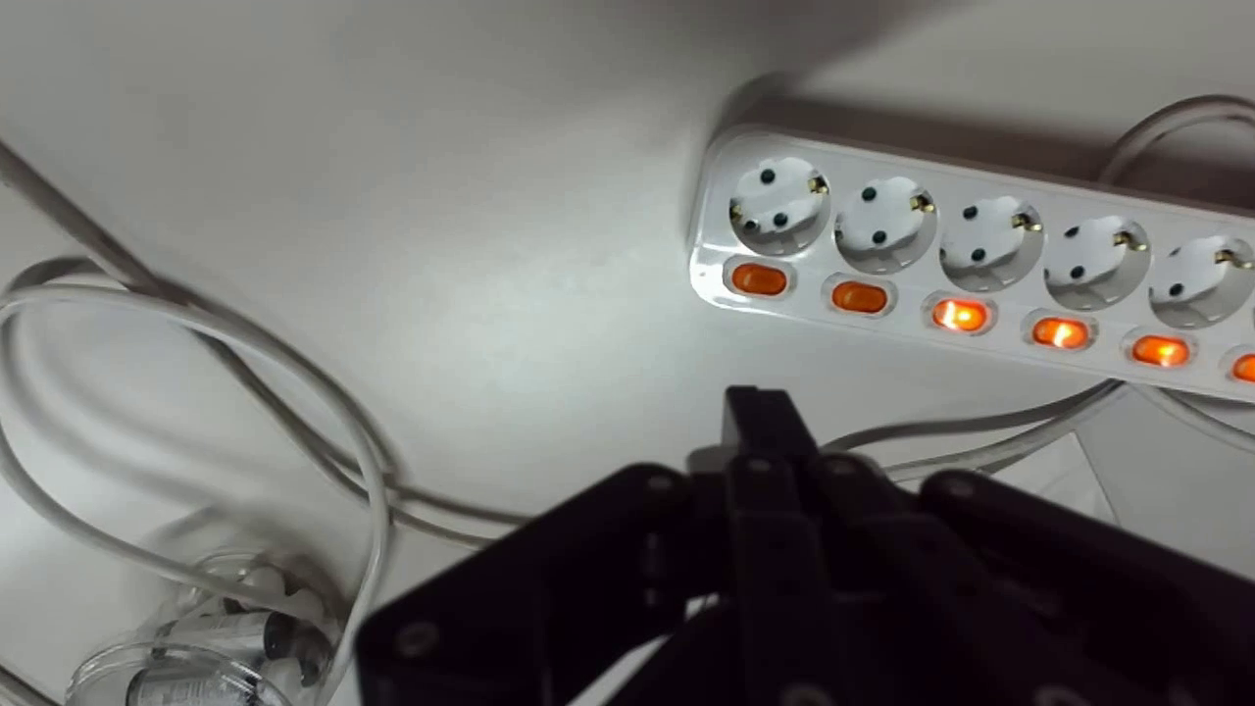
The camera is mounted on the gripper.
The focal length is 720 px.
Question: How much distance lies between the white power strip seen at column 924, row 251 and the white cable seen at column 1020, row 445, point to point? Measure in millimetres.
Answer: about 144 mm

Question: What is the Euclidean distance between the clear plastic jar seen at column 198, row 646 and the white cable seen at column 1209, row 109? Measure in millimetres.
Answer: about 532 mm

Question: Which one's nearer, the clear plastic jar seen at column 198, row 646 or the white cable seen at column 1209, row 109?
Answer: the white cable

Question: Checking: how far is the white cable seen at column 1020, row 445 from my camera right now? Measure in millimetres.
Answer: about 366 mm

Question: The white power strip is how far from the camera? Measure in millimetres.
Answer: about 285 mm

